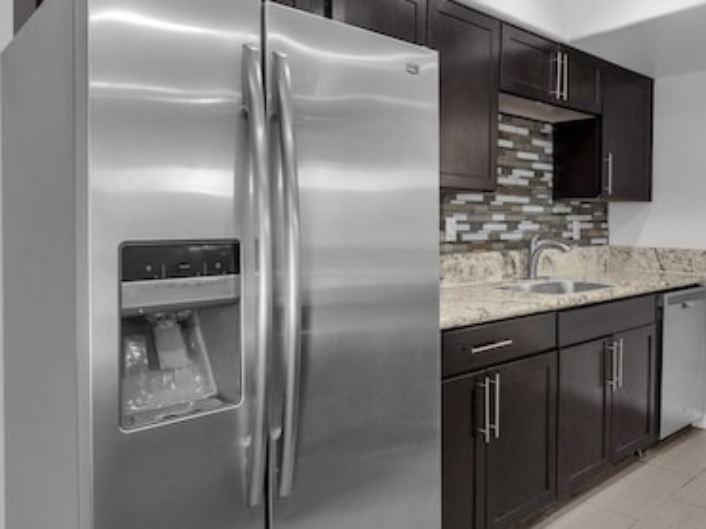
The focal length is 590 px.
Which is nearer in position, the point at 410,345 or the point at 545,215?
the point at 410,345

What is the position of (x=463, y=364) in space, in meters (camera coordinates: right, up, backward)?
(0.40, -0.35, -2.10)

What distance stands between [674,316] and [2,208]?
3229 millimetres

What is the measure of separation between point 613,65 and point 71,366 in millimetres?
3323

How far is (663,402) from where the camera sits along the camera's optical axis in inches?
126

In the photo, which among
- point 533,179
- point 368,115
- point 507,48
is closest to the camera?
point 368,115

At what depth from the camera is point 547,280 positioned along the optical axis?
3.42 meters

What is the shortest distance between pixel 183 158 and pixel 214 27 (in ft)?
0.91

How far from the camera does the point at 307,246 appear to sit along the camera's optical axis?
1.36 m

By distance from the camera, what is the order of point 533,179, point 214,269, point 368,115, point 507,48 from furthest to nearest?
point 533,179 > point 507,48 > point 368,115 > point 214,269

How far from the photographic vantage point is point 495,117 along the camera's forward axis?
266cm

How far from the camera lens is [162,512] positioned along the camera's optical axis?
1.20 meters

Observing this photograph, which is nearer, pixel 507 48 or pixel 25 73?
pixel 25 73

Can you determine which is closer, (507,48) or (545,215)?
(507,48)

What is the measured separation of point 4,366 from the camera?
5.99ft

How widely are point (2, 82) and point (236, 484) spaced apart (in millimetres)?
1324

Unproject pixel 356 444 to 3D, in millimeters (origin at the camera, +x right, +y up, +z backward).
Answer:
(16, -437, -1485)

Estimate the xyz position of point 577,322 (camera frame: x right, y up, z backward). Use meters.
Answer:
(1.02, -0.26, -2.60)

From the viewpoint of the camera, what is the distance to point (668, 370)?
3.23 metres

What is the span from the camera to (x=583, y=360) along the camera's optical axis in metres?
2.65

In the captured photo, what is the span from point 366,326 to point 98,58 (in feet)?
2.68

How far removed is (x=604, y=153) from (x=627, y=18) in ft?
2.78

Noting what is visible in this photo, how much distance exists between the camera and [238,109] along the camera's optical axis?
1230mm
